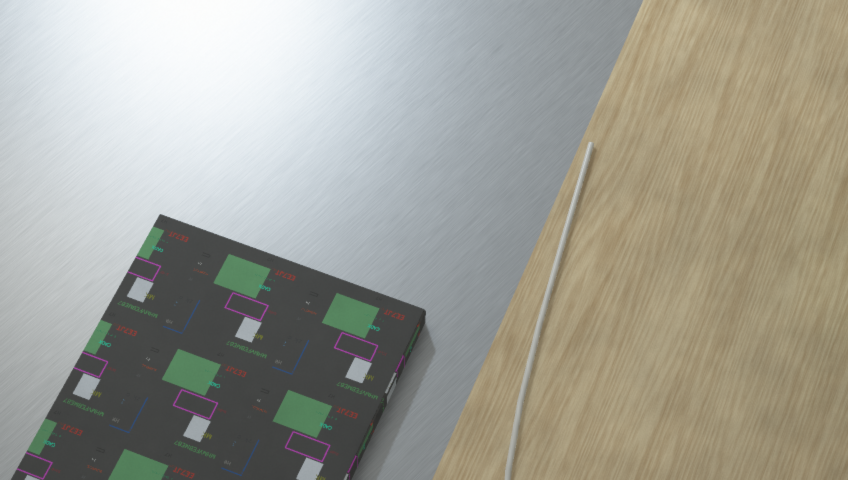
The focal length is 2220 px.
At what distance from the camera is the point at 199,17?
1.370 metres

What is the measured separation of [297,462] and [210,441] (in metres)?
0.049

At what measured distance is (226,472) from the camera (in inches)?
46.88

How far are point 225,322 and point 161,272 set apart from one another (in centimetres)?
5.0

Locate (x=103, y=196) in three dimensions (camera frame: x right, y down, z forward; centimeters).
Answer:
(-18.8, -2.5, 129.9)

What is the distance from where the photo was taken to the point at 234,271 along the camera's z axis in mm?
1257

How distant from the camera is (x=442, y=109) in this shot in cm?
133.6

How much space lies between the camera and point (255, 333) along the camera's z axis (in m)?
1.236

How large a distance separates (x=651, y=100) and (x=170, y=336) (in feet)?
1.076

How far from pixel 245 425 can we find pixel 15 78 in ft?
0.933

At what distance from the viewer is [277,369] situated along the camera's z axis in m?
1.224

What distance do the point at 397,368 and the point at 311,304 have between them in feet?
0.206

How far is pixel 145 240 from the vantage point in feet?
4.157

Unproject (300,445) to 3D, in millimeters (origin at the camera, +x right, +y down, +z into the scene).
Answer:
(-67, 111, 1200)

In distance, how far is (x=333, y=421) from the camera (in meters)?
1.208

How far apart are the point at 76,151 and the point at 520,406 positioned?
311mm

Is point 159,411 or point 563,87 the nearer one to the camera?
point 159,411

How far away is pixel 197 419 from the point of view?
120.7 cm

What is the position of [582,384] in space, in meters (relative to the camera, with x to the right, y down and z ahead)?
(0.088, 0.081, 1.236)
